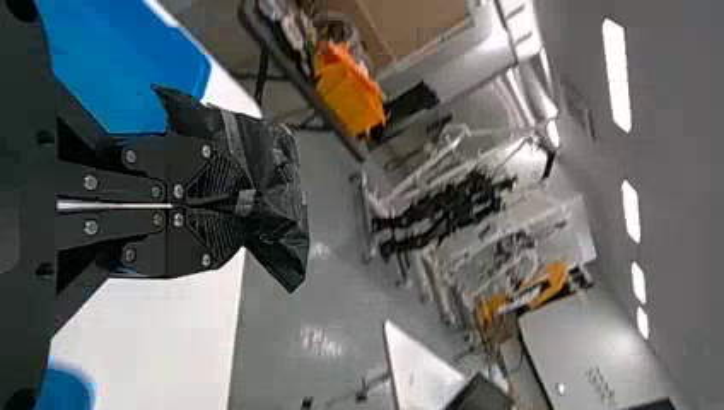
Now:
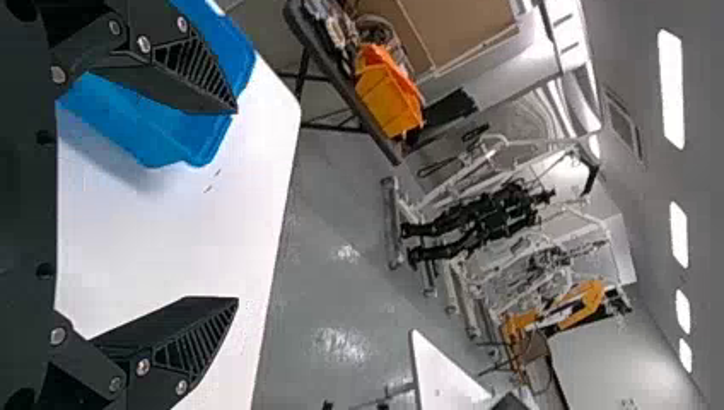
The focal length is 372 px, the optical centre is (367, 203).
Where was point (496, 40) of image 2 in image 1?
[453, 32]
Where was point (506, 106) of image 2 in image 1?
[467, 96]
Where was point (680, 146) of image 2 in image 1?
[627, 129]
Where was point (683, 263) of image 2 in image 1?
[636, 239]
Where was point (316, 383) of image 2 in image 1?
[296, 380]
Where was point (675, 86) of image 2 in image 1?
[620, 73]
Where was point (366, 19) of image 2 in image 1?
[324, 15]
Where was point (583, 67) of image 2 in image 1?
[537, 56]
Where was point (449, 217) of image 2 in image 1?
[417, 210]
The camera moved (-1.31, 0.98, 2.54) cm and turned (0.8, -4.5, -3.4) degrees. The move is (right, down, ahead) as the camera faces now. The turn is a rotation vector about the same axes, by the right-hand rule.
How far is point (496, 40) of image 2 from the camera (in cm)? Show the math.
Match in image 1: (453, 32)
Lens distortion: small
Corrected for the turn = (453, 32) rotated by (-0.8, 4.5, 3.4) degrees = (494, 41)
Disparity in x = 494 − 496 = -2 px, too small to triangulate
Depth ≈ 350.0 cm
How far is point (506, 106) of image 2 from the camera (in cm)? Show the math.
Match in image 1: (467, 96)
Lens distortion: small
Corrected for the turn = (467, 96) rotated by (-0.8, 4.5, 3.4) degrees = (505, 106)
Disparity in x = 505 − 506 = -1 px, too small to triangulate
Depth ≈ 505.6 cm
